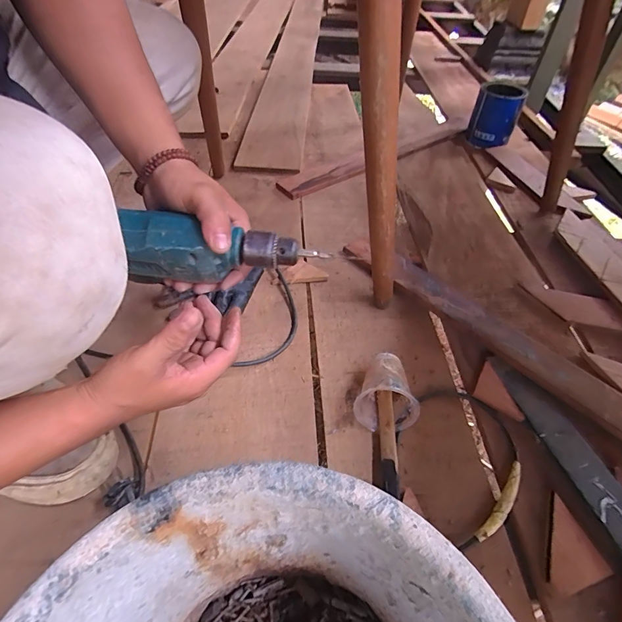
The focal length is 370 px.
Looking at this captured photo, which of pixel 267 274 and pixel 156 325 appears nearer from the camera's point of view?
pixel 156 325

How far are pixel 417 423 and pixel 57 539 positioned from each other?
409 mm

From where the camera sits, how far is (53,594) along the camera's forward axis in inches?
7.16

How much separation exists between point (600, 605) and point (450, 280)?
0.424m

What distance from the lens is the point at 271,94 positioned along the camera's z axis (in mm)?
1135

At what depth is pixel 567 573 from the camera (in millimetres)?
362

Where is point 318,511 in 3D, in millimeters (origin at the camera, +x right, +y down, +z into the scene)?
(5, 120, 223)

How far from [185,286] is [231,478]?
20.9 centimetres

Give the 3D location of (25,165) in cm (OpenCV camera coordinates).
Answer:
(-11.8, -6.0, 15.5)

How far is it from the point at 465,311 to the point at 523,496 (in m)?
0.256

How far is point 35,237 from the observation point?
0.159 metres

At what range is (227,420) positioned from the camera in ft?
1.497

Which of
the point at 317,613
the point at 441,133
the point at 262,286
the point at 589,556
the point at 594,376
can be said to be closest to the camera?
the point at 317,613

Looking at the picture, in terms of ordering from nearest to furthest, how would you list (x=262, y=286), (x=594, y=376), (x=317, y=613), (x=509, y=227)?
(x=317, y=613) → (x=594, y=376) → (x=262, y=286) → (x=509, y=227)

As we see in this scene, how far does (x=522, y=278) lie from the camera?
62.6 cm

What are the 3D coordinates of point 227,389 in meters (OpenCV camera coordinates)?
(-0.108, 0.102, 0.483)

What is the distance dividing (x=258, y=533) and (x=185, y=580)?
0.070m

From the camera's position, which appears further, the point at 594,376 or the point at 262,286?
the point at 262,286

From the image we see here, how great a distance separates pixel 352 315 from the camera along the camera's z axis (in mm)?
571

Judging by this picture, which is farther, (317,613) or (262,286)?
(262,286)

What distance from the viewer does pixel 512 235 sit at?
0.721m

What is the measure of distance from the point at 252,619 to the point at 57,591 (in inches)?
7.64

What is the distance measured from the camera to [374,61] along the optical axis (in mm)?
382
